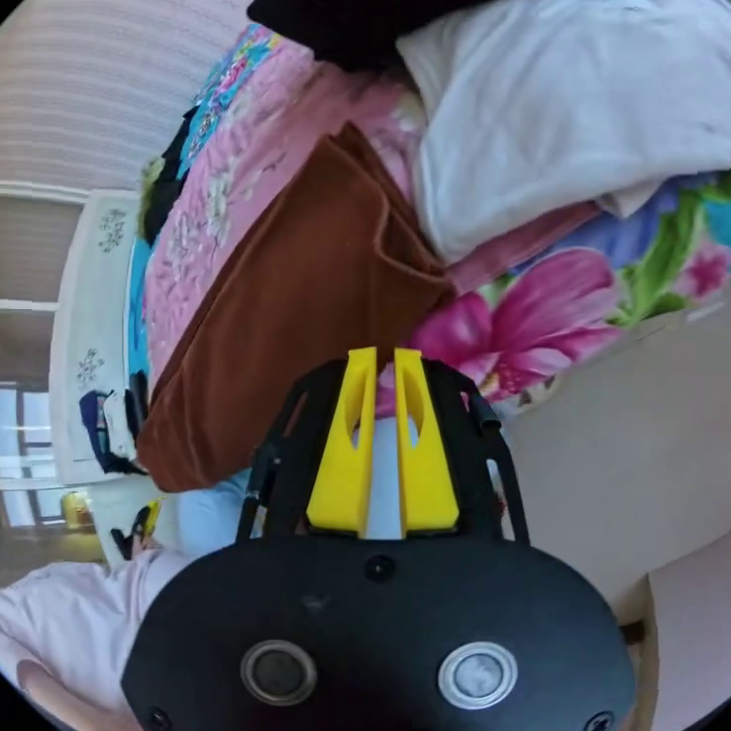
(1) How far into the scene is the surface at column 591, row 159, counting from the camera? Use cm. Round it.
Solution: around 10 centimetres
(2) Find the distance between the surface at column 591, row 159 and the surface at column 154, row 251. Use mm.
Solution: around 1461 millimetres
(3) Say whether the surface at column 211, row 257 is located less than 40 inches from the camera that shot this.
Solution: yes
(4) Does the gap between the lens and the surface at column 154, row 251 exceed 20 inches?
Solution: yes
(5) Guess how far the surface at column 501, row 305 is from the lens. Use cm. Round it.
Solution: around 23 centimetres
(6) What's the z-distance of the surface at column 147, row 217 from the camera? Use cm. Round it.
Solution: around 107 centimetres
